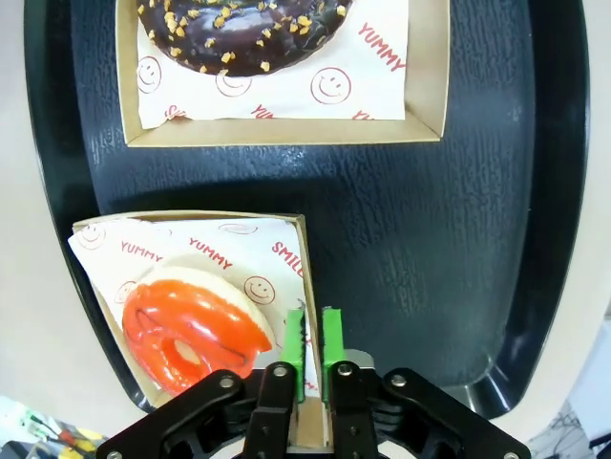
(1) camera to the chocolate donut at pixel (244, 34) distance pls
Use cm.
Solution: 10.6 centimeters
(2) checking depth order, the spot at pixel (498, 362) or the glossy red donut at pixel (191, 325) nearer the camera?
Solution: the glossy red donut at pixel (191, 325)
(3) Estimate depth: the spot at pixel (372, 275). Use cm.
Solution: 18.5 centimeters
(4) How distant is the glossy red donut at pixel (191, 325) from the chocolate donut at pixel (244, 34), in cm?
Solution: 11.9 centimeters
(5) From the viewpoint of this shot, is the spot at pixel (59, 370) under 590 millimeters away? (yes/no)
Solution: yes
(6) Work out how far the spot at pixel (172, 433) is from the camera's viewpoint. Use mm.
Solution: 74 millimeters
